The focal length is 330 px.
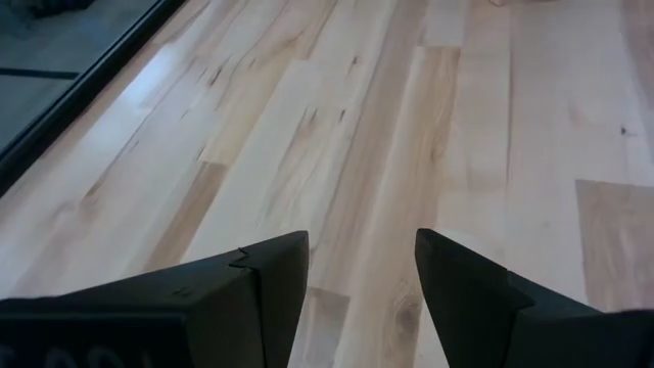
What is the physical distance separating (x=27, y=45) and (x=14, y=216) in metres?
3.241

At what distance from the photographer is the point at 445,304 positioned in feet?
0.276

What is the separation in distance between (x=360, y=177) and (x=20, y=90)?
288.5 cm

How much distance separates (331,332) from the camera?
0.666 feet

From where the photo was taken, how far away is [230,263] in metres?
0.071

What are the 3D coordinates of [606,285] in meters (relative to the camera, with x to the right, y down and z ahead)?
(0.161, 0.057, 0.191)

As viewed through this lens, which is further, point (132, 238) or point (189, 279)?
point (132, 238)

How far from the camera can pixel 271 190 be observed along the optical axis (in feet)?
0.890

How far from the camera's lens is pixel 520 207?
0.226m

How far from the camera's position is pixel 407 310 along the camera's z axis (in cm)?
20.3

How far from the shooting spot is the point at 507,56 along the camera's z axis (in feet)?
1.014

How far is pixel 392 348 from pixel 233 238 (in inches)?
5.39

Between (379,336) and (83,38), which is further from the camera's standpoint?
(83,38)

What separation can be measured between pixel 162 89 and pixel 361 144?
0.252m

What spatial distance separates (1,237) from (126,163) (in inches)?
4.79

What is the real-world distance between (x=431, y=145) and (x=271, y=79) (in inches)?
7.40

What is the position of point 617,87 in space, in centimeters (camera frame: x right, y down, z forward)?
(23.5, -8.2, 26.7)

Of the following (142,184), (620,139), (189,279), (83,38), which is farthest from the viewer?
(83,38)

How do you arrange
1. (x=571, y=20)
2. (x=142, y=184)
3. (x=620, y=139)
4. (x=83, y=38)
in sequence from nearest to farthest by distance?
(x=620, y=139), (x=142, y=184), (x=571, y=20), (x=83, y=38)

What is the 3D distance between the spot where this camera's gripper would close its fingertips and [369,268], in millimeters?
118

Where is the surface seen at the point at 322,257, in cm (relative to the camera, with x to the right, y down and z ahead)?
(-0.5, 4.9, 23.1)

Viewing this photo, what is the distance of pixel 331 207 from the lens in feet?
0.828

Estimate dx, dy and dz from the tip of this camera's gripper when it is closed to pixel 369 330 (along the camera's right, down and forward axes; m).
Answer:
(0.014, 0.068, 0.090)

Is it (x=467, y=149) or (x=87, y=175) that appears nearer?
(x=467, y=149)

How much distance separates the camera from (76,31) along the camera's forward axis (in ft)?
8.326

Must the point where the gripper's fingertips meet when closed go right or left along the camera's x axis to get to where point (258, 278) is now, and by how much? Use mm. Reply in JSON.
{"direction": "left", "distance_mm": 25}

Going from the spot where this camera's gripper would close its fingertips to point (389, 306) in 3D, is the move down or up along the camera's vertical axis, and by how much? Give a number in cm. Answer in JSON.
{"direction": "down", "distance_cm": 5.5}
